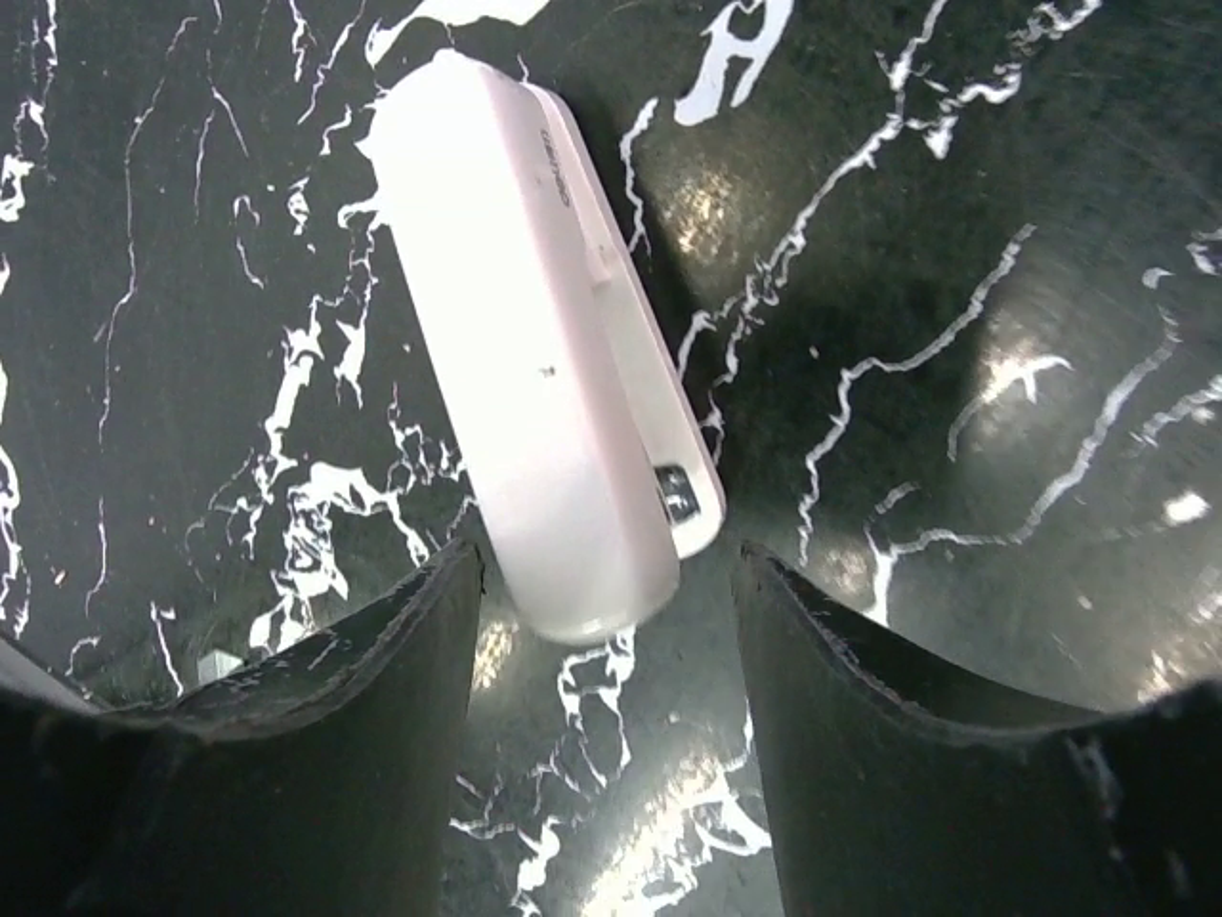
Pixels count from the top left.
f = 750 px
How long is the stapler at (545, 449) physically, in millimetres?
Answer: approximately 103 mm
